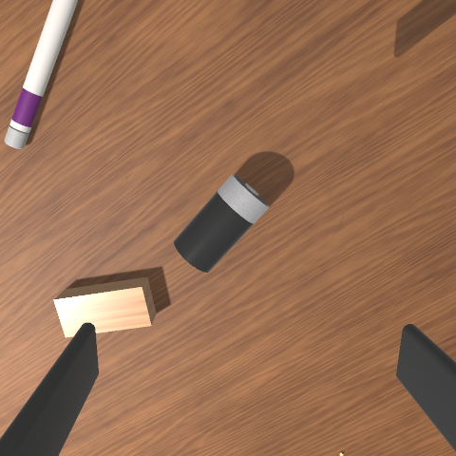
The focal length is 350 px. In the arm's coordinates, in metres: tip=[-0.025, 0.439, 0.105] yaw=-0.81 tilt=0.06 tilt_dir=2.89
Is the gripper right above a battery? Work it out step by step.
Battery: pixel (220, 224)
Going straight down, the gripper lands at: (237, 227)
Offset right in the picture ≈ -0.011 m
Offset up in the picture ≈ 0.002 m
Picture right, in the arm's axes = (cos(yaw), sin(yaw)) = (cos(-0.81), sin(-0.81)) = (0.689, -0.724)
Picture up, in the arm's axes = (-sin(yaw), cos(yaw)) = (0.724, 0.689)
Move = offset right × picture right + offset up × picture up = -0.011 × (0.689, -0.724) + 0.002 × (0.724, 0.689) = (-0.006, 0.009) m
Target = tip + move = (-0.025, 0.439) + (-0.006, 0.009) = (-0.031, 0.448) m
Length of the move = √((-0.006)² + 0.009²) = 0.011 m
Lined up (within 0.02 m)? 0.011 < 0.02, so yes
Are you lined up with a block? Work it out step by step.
Block: pixel (106, 306)
Going straight down, the gripper lands at: (237, 227)
Offset right in the picture ≈ -0.094 m
Offset up in the picture ≈ -0.065 m
Picture right, in the arm's axes = (cos(yaw), sin(yaw)) = (cos(-0.81), sin(-0.81)) = (0.689, -0.724)
Picture up, in the arm's axes = (-sin(yaw), cos(yaw)) = (0.724, 0.689)
Move = offset right × picture right + offset up × picture up = -0.094 × (0.689, -0.724) + (-0.065) × (0.724, 0.689) = (-0.112, 0.023) m
Target = tip + move = (-0.025, 0.439) + (-0.112, 0.023) = (-0.137, 0.462) m
Length of the move = √((-0.112)² + 0.023²) = 0.114 m
Lined up (within 0.02 m)? 0.114 ≥ 0.02, so no
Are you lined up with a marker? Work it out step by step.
Marker: pixel (40, 71)
Going straight down, the gripper lands at: (237, 227)
Offset right in the picture ≈ -0.127 m
Offset up in the picture ≈ 0.094 m
Picture right, in the arm's axes = (cos(yaw), sin(yaw)) = (cos(-0.81), sin(-0.81)) = (0.689, -0.724)
Picture up, in the arm's axes = (-sin(yaw), cos(yaw)) = (0.724, 0.689)
Move = offset right × picture right + offset up × picture up = -0.127 × (0.689, -0.724) + 0.094 × (0.724, 0.689) = (-0.019, 0.157) m
Target = tip + move = (-0.025, 0.439) + (-0.019, 0.157) = (-0.044, 0.596) m
Length of the move = √((-0.019)² + 0.157²) = 0.158 m
Lined up (within 0.02 m)? 0.158 ≥ 0.02, so no
